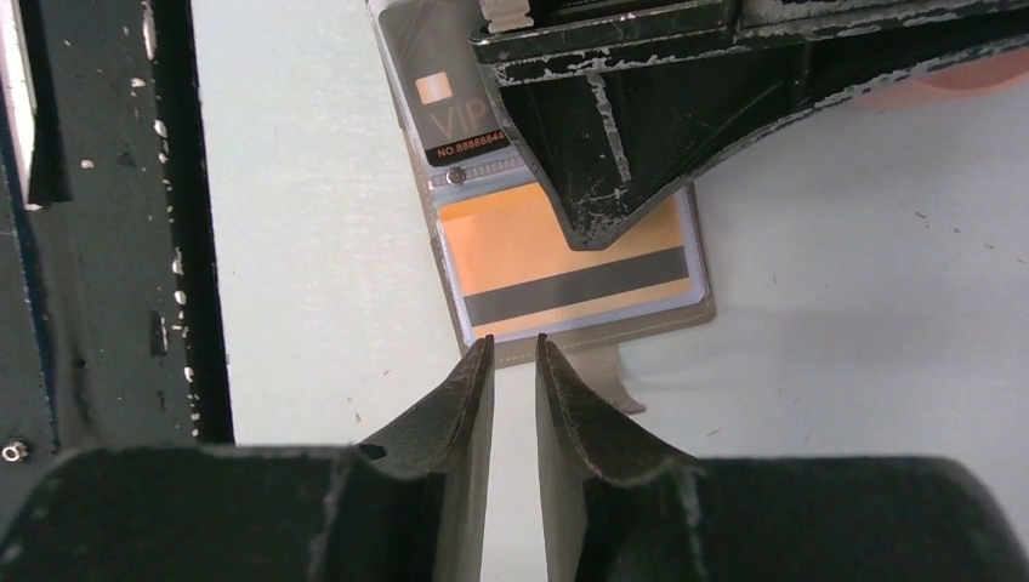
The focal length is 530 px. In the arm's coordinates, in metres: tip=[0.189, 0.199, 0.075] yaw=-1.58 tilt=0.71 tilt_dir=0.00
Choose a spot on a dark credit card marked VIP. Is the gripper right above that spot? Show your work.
Dark credit card marked VIP: pixel (449, 109)
Spot straight below the gripper: (515, 303)
Error right in the picture ≈ -0.023 m
Error up in the picture ≈ 0.073 m
Picture right, in the arm's axes = (cos(yaw), sin(yaw)) = (cos(-1.58), sin(-1.58)) = (-0.009, -1.000)
Picture up, in the arm's axes = (-sin(yaw), cos(yaw)) = (1.000, -0.009)
Move = error right × picture right + error up × picture up = -0.023 × (-0.009, -1.000) + 0.073 × (1.000, -0.009) = (0.073, 0.022) m
Target = tip + move = (0.189, 0.199) + (0.073, 0.022) = (0.262, 0.221) m
Distance to move = √(0.073² + 0.022²) = 0.076 m
Lined up (within 0.02 m)? 0.076 ≥ 0.02, so no
